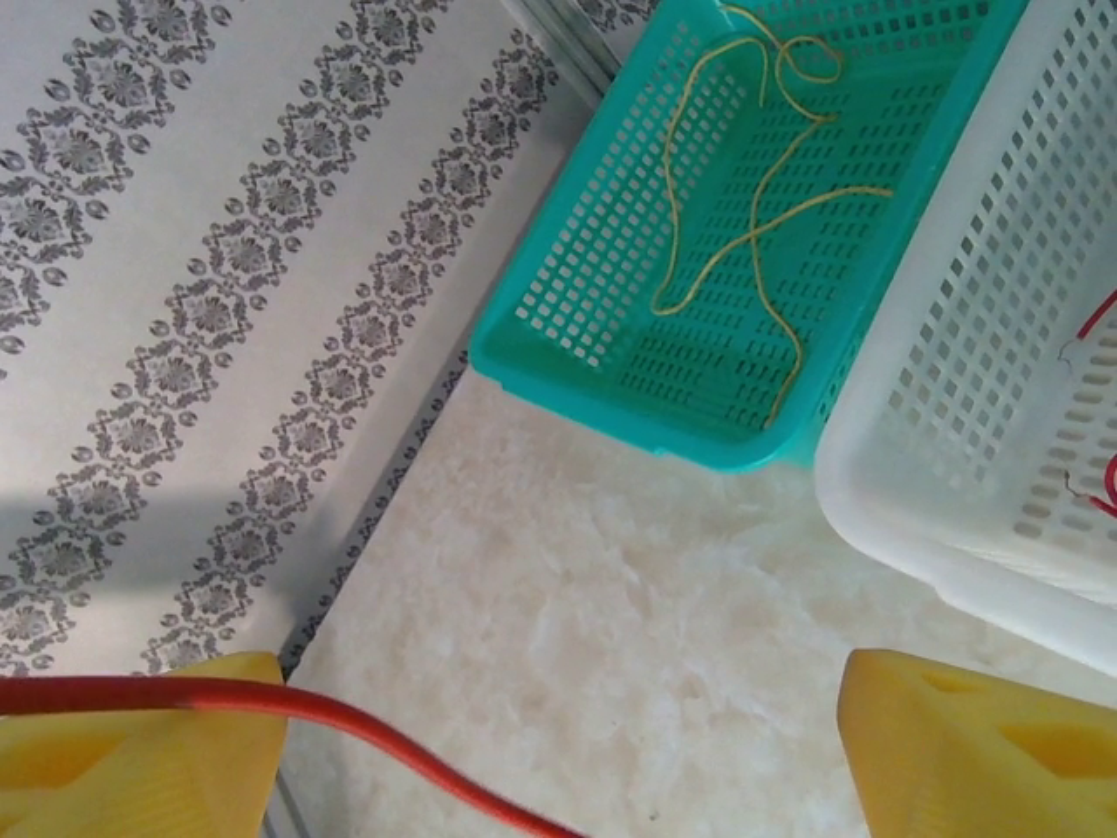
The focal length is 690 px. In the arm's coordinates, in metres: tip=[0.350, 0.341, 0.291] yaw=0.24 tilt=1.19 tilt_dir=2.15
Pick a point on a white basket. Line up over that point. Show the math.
White basket: pixel (978, 437)
Going straight down, the gripper lands at: (1015, 826)
Offset right in the picture ≈ 0.044 m (measured parallel to the ground, though from here the point appears left of the landing spot)
Offset up in the picture ≈ 0.146 m
Picture right, in the arm's axes = (cos(yaw), sin(yaw)) = (cos(0.24), sin(0.24)) = (0.971, 0.238)
Picture up, in the arm's axes = (-sin(yaw), cos(yaw)) = (-0.238, 0.971)
Move = offset right * picture right + offset up * picture up = 0.044 * (0.971, 0.238) + 0.146 * (-0.238, 0.971) = (0.008, 0.152) m
Goal = tip + move = (0.350, 0.341) + (0.008, 0.152) = (0.358, 0.493) m
Length of the move = sqrt(0.008^2 + 0.152^2) = 0.152 m
Lined up to begin with (within 0.02 m)? 0.152 >= 0.02, so no
